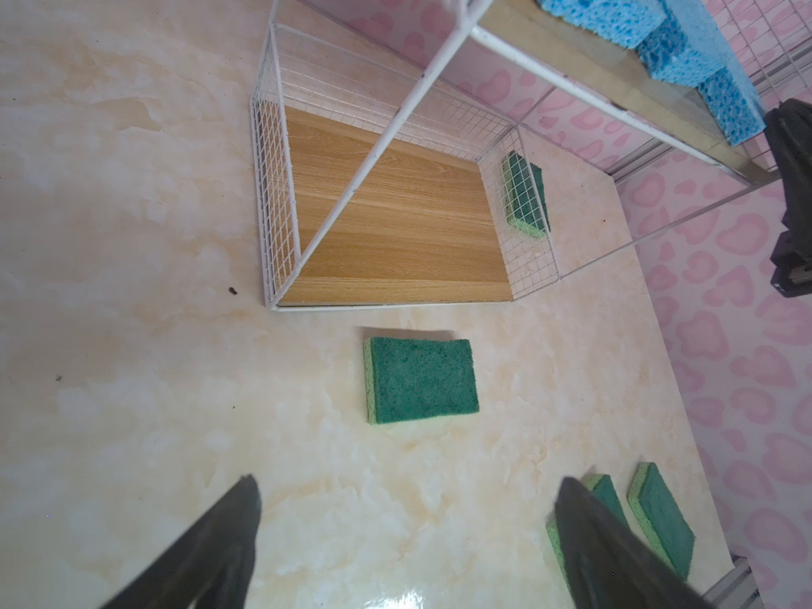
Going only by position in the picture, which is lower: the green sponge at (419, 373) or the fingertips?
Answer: the fingertips
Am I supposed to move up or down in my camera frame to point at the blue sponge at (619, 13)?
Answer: up
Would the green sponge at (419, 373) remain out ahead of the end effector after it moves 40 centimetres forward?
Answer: no
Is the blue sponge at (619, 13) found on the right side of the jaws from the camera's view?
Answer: yes
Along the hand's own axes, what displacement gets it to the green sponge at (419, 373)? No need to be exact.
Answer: right by 1 centimetre / down by 12 centimetres / forward by 19 centimetres
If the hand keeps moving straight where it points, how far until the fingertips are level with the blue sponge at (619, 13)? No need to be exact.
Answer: 9 centimetres
